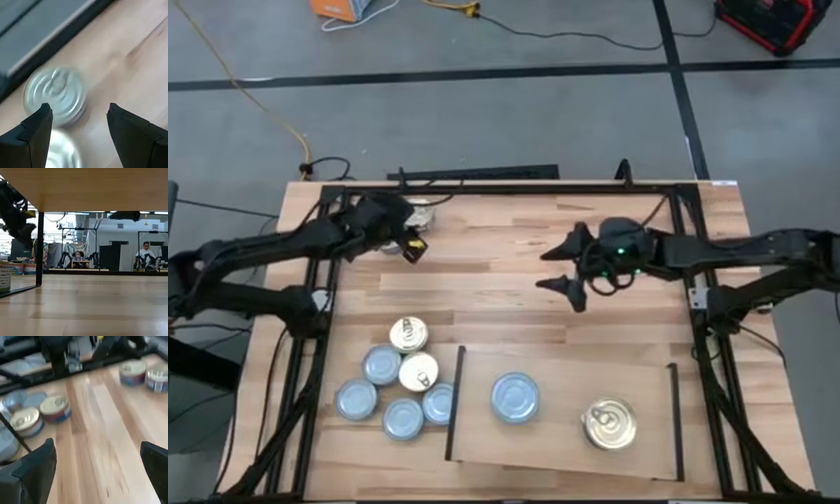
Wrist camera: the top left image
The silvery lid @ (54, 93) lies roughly 4 inches from the fingertips.
